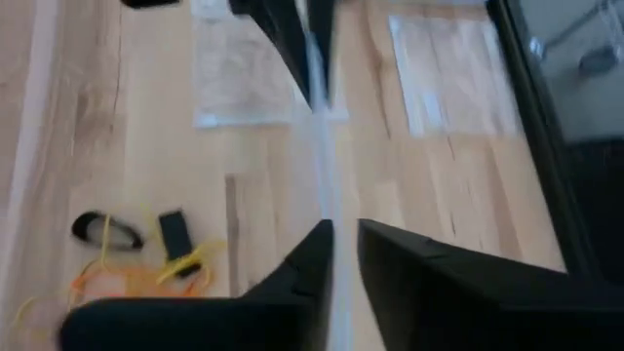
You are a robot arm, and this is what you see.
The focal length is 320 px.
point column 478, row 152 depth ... 14.4in
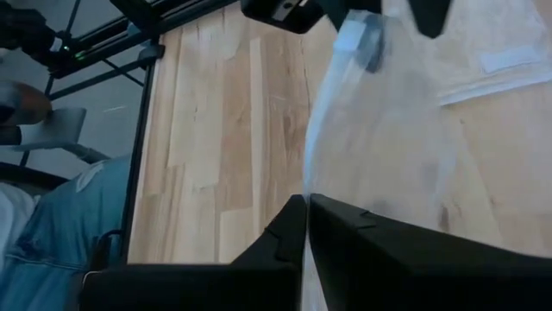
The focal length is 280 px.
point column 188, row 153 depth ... 15.1in
